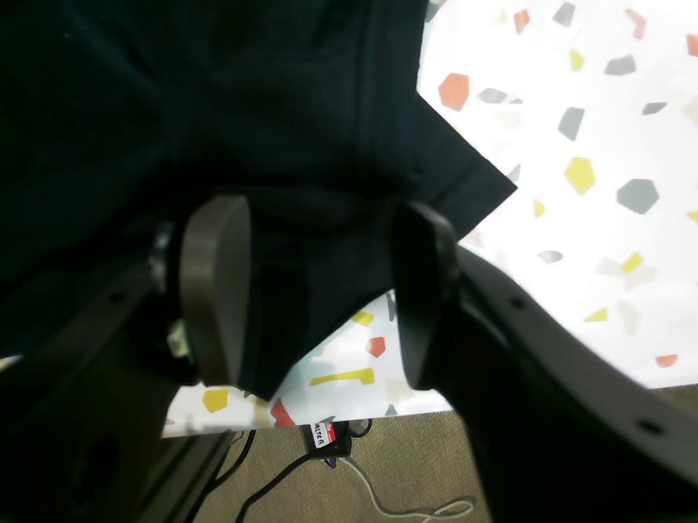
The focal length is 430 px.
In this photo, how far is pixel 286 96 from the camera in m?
0.180

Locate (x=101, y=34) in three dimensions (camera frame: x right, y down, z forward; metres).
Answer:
(-0.107, -0.098, 0.178)

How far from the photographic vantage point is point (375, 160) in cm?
18.2

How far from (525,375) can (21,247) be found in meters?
0.201

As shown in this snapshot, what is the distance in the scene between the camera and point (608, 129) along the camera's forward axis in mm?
177

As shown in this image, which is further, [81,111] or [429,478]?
[429,478]

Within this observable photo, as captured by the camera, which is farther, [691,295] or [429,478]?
[429,478]

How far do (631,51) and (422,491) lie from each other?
1057mm

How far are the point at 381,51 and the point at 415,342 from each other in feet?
0.420

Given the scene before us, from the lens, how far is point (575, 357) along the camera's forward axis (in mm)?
67

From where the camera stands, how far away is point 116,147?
0.174 meters

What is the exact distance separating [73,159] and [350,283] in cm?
12.9

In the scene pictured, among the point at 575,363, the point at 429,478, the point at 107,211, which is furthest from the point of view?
the point at 429,478

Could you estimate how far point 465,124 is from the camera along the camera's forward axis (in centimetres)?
18.0

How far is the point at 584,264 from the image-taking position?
18.5cm

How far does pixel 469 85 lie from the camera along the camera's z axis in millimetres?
177

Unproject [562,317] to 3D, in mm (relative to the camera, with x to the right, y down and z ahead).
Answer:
(89, 24, 189)

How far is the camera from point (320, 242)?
191 millimetres

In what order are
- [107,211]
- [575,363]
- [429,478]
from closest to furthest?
[575,363] → [107,211] → [429,478]

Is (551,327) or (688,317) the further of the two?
(688,317)

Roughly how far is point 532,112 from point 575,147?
2.2cm

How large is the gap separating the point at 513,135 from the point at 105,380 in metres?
0.169

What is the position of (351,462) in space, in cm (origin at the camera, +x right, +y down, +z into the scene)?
(0.4, 48.0, 101.6)
